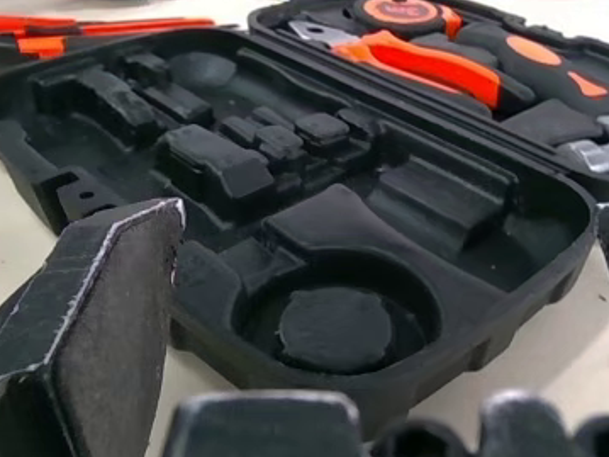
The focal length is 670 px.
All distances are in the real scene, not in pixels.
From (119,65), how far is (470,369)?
23.6cm

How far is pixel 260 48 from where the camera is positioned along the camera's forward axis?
0.343 metres

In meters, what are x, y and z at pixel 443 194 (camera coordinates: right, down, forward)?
(0.052, -0.013, 0.247)

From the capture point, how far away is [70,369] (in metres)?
0.063

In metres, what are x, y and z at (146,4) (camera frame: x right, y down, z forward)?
(-0.114, -0.164, 0.488)

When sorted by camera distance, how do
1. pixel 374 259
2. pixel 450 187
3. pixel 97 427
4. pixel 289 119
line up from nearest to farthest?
pixel 97 427 < pixel 374 259 < pixel 450 187 < pixel 289 119

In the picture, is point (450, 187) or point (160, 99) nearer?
point (450, 187)

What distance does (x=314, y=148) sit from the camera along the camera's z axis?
0.269 metres

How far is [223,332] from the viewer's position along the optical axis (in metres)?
0.177

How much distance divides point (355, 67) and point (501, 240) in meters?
0.124

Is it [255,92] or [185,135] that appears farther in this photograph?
[255,92]

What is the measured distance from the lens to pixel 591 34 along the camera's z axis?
46.2cm

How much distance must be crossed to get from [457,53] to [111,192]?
0.668ft

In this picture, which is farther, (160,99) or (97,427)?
(160,99)

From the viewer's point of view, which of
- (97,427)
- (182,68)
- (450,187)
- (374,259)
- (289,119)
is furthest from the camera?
(182,68)

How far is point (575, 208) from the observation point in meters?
0.224

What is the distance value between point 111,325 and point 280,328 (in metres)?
0.116

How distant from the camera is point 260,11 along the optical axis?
38.3cm

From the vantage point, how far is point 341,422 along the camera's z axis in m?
0.050

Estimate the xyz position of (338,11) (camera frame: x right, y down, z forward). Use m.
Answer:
(0.021, -0.135, 0.407)

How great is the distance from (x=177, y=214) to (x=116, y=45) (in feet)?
0.845

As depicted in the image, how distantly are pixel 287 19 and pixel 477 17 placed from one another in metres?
0.119

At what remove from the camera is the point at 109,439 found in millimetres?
70
